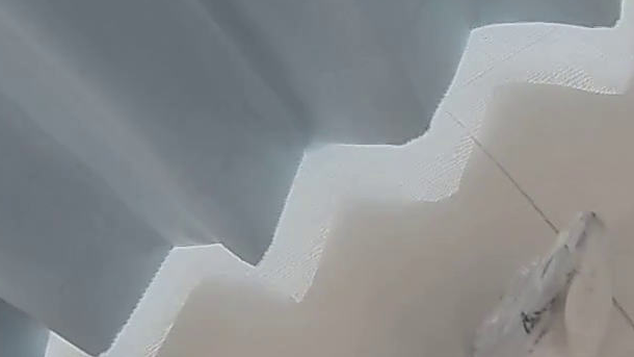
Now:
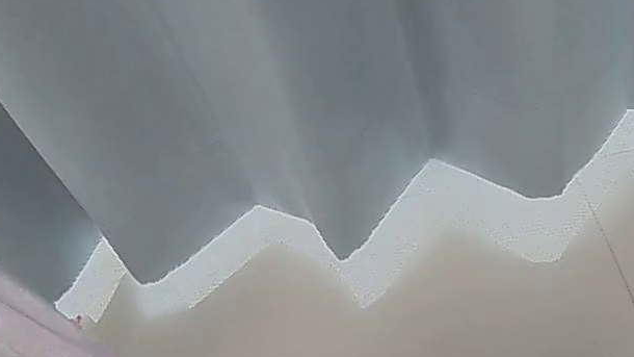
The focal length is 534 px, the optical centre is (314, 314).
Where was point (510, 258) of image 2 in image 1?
[409, 208]
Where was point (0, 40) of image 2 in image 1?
out of view
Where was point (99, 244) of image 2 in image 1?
[48, 336]
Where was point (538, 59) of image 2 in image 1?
[353, 20]
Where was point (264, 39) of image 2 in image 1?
[102, 100]
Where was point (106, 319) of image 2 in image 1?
out of view
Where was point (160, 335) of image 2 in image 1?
out of view
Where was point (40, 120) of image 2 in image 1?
out of view
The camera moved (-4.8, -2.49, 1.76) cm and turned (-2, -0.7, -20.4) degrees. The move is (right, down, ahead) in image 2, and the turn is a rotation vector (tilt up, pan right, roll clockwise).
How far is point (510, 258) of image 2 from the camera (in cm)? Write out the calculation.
Match in image 1: (409, 208)
Lens distortion: too large to triangulate
Depth by eye ~ 43.3 cm
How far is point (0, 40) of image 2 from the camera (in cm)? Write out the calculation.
Match in image 1: out of view, so can't triangulate
Depth by eye ~ 34.2 cm
